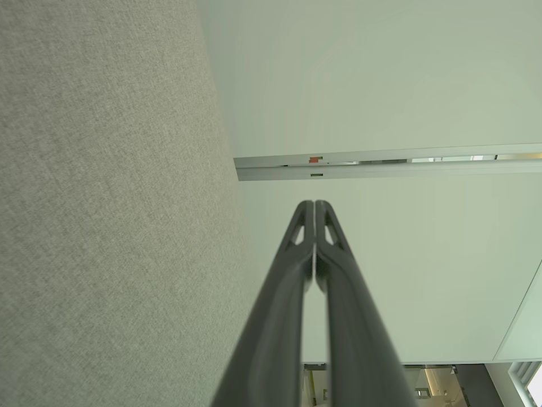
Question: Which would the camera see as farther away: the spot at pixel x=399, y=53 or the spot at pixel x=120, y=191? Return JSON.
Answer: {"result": "spot at pixel x=399, y=53"}

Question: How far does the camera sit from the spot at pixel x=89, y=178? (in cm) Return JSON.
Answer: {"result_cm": 18.1}

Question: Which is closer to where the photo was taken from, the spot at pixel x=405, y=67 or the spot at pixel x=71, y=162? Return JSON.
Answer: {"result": "spot at pixel x=71, y=162"}

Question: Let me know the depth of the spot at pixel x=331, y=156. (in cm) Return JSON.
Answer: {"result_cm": 73.9}

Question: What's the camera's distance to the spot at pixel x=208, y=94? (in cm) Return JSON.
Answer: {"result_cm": 35.4}

